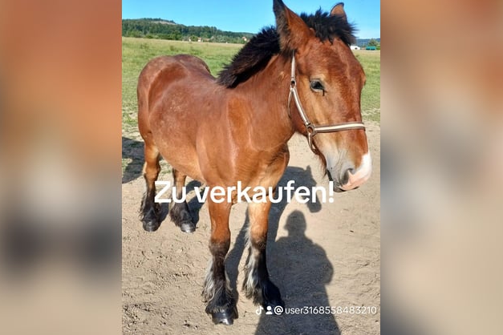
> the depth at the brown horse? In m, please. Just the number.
1.77
